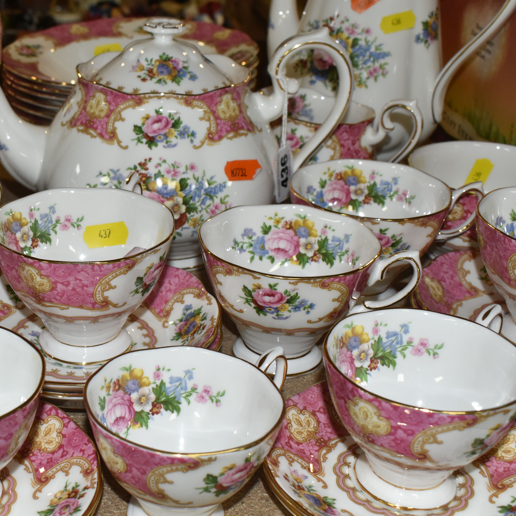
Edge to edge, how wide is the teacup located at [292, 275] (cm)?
roughly 11.4 centimeters
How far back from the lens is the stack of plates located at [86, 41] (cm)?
roughly 89.9 centimeters
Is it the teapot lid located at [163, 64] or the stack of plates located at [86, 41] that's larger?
the stack of plates
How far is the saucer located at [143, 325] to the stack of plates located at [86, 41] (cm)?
roughly 33.8 centimeters
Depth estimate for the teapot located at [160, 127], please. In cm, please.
roughly 64.5 centimeters
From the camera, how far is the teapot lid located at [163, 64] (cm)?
roughly 65.1 centimeters
